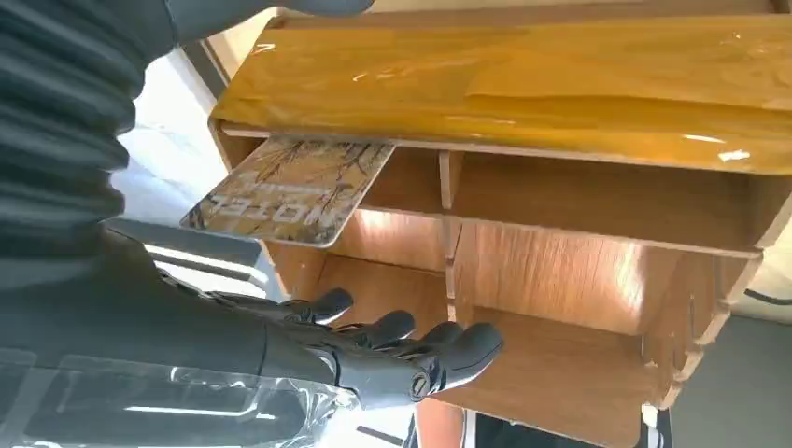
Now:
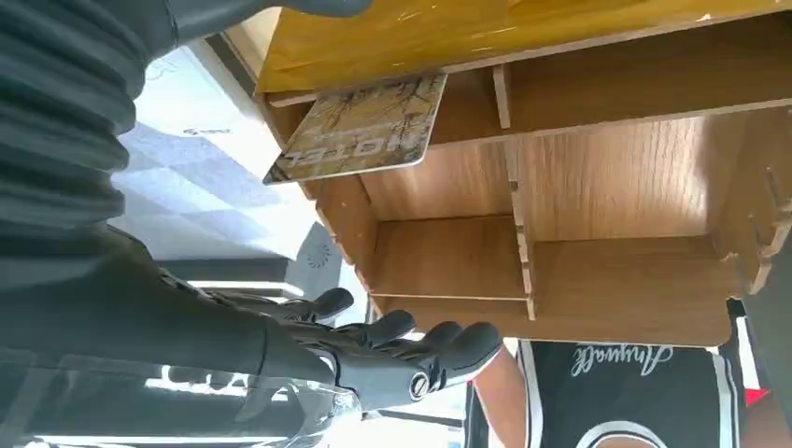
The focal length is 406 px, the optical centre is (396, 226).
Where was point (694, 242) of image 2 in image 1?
[623, 341]
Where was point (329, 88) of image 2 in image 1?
[280, 130]
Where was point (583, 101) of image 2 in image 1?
[526, 199]
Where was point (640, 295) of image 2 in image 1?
[562, 383]
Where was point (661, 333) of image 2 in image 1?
[574, 426]
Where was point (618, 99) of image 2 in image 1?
[558, 206]
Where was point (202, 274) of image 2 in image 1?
[171, 243]
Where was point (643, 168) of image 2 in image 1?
[585, 262]
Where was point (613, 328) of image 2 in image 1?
[529, 410]
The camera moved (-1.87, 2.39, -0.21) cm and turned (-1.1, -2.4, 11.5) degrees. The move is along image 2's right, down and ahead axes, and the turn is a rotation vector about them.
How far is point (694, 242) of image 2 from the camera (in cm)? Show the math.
Match in image 1: (623, 341)
Lens distortion: small
With the camera's turn undone = (623, 341) rotated by (1.1, 2.4, -11.5) degrees = (663, 285)
Disparity in y = 285 - 242 = 43 px
Pixels from centre = 285 - 226 = 59 px
Depth = (focal length × move down - pixels from centre × move ahead) / disparity = (406 × 2.39 - 59 × (-0.21)) / 43 = (970.34 - (-12.39)) / 43 = 982.73 / 43 = 22.9 cm
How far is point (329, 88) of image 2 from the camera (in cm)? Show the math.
Match in image 1: (280, 130)
Lens distortion: small
With the camera's turn undone = (280, 130) rotated by (1.1, 2.4, -11.5) degrees = (280, 146)
Disparity in y = 146 - 88 = 58 px
Pixels from centre = 146 - 226 = -80 px
Depth = (focal length × move down - pixels from centre × move ahead) / disparity = (406 × 2.39 - (-80) × (-0.21)) / 58 = (970.34 - 16.8) / 58 = 953.54 / 58 = 16.4 cm
